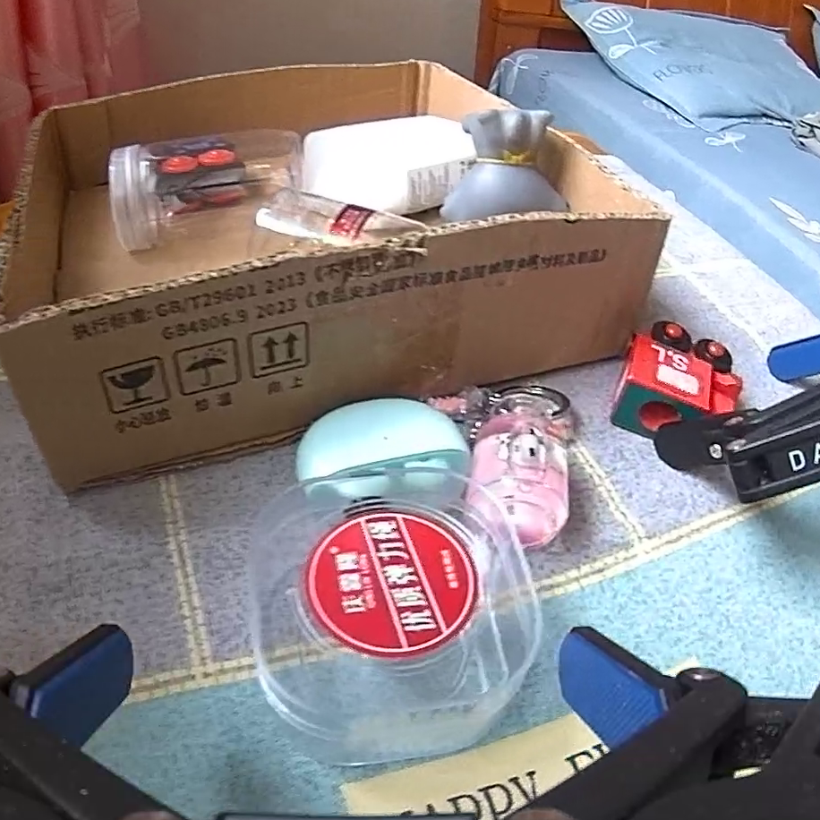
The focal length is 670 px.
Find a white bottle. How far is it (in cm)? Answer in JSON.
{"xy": [400, 166], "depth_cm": 30.2}
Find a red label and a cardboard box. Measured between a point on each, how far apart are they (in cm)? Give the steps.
Red label: at (390, 582), depth: about 16.8 cm
Cardboard box: at (137, 363), depth: about 20.0 cm
Gap across the image: about 9.8 cm
Depth gap = 20.0 - 16.8 = 3.2 cm
Distance = sqrt(gap across the image^2 + depth gap^2) = sqrt(9.8^2 + 3.2^2) = 10.3 cm
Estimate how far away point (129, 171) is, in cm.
27.6
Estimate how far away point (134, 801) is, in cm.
6.4
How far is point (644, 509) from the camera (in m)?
0.233
